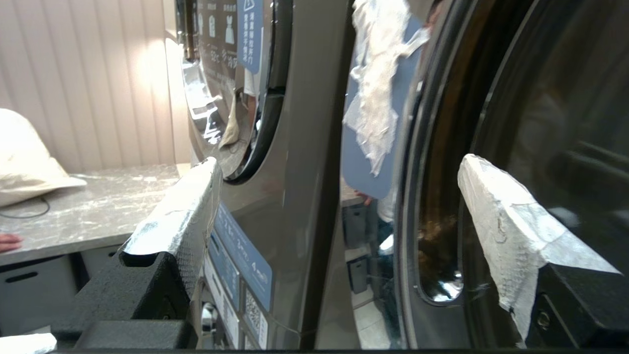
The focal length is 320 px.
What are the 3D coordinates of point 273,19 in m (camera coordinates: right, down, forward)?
(-0.045, -0.172, 0.352)

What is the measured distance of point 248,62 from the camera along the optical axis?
39.8cm

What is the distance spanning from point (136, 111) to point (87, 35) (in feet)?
1.07

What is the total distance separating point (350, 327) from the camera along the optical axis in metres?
0.30

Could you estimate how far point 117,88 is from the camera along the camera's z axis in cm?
134.1

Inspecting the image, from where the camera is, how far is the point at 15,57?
115.1 cm

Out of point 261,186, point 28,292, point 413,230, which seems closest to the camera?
point 413,230

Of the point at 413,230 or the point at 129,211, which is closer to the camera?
the point at 413,230

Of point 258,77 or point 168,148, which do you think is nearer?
point 258,77

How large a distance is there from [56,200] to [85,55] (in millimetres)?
565

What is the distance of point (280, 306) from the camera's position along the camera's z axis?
488 millimetres

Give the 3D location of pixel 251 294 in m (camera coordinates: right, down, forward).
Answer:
(-0.116, 0.212, 0.584)

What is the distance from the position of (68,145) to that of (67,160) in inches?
2.65

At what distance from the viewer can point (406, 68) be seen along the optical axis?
0.14 metres

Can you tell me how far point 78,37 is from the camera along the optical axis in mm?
1215

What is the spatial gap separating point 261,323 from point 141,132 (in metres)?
1.22

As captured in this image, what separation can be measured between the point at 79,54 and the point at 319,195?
133.3 centimetres

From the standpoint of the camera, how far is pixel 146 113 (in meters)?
1.43

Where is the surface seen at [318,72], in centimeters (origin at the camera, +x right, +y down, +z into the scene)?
(0.4, -11.3, 35.1)

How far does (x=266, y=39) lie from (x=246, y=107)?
11.2 centimetres

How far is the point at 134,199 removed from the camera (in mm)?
1246

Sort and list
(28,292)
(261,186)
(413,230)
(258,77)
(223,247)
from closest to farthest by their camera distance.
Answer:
(413,230) → (258,77) → (261,186) → (223,247) → (28,292)

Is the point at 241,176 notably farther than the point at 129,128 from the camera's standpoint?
No
